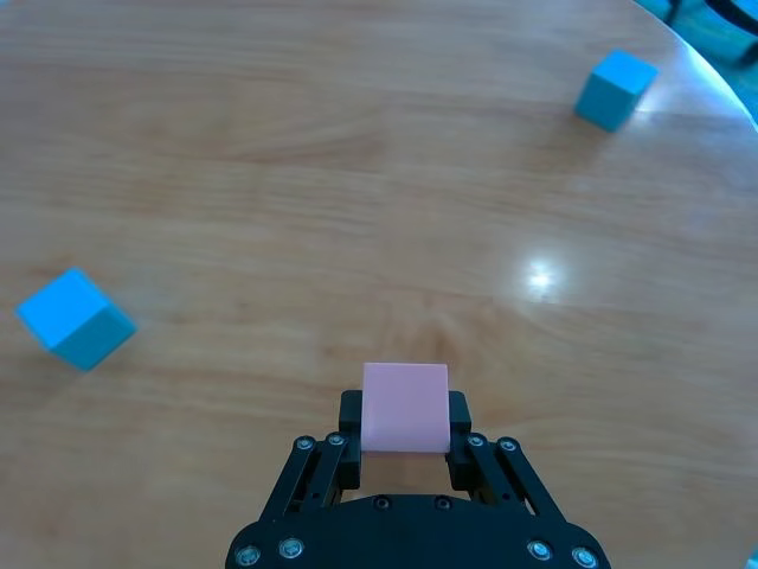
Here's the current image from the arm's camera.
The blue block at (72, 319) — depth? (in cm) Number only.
20.7
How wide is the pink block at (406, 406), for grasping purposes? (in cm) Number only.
2.9
